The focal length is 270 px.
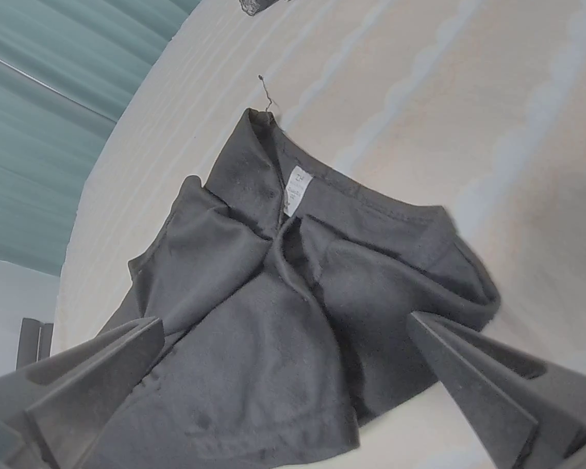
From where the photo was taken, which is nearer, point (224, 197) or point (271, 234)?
point (271, 234)

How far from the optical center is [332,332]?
0.120 metres

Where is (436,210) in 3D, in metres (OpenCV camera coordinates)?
(0.065, -0.009, 0.113)

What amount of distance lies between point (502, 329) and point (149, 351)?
5.12 inches

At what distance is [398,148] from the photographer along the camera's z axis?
0.137 metres

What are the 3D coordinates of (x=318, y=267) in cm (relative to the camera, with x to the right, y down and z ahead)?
(1.3, 1.7, 14.0)

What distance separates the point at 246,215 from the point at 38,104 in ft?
6.057

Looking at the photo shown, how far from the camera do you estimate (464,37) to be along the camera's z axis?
0.388ft

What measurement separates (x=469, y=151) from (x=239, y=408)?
0.577 ft

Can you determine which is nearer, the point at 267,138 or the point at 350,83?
the point at 350,83

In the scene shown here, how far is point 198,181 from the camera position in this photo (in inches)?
9.27

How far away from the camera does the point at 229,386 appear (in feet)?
0.475

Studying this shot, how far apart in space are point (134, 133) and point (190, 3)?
110.2 centimetres

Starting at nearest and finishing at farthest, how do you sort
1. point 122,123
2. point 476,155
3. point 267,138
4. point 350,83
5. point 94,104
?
1. point 476,155
2. point 350,83
3. point 267,138
4. point 122,123
5. point 94,104

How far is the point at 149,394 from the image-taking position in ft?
0.670

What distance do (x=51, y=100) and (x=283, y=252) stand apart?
1858 mm

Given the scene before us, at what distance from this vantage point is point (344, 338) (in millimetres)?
117

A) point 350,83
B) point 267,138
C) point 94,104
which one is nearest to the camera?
point 350,83

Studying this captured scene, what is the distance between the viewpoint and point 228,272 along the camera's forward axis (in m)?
0.170

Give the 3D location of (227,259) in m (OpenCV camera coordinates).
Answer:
(-0.043, 0.017, 0.172)

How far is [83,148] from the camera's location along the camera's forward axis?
138.2 cm

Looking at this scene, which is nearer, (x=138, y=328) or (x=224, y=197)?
(x=138, y=328)

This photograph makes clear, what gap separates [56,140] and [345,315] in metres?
1.990
